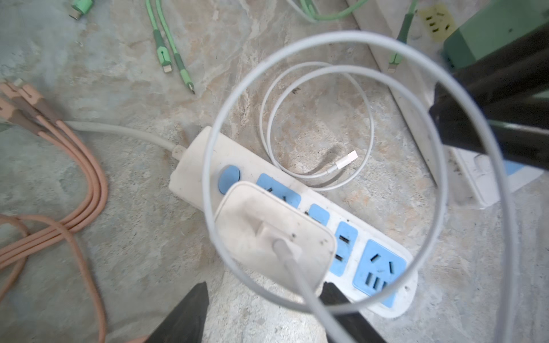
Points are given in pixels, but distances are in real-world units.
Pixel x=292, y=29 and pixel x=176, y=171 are 0.178 m apart.
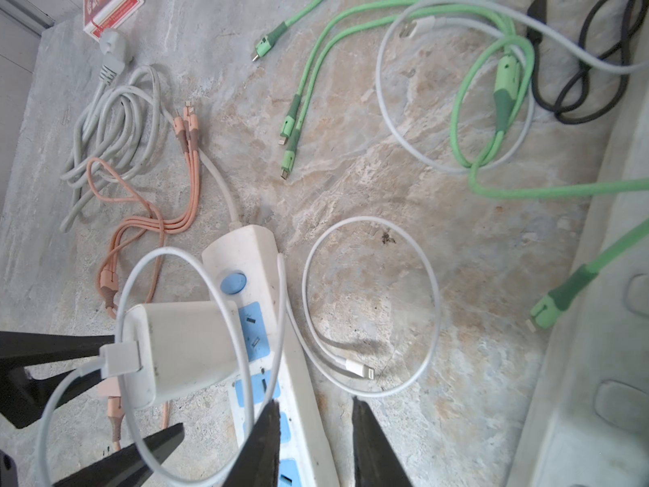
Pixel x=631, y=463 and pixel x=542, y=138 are 0.146 m apart.
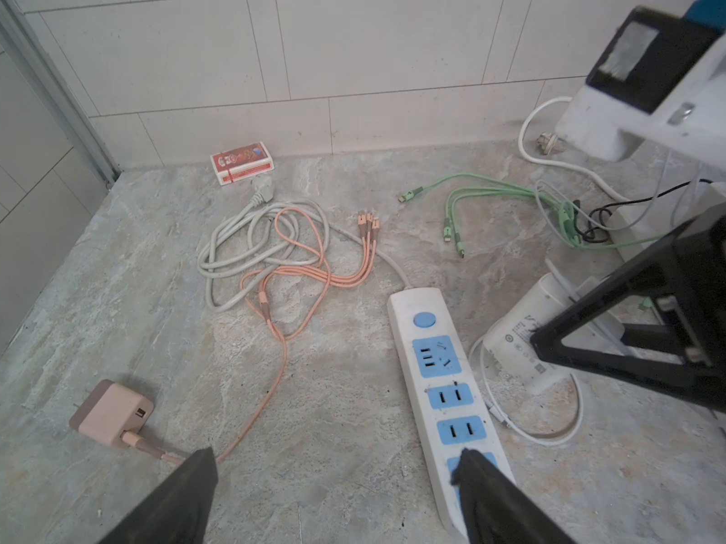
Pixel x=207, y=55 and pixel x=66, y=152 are 0.273 m apart.
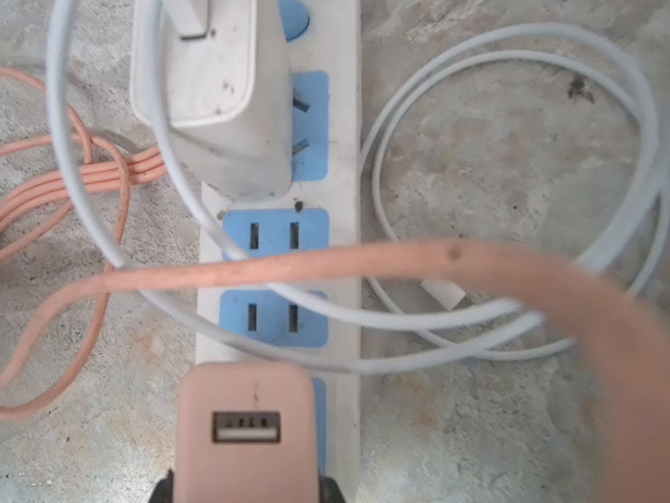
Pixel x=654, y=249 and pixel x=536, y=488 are 0.081 m apart.
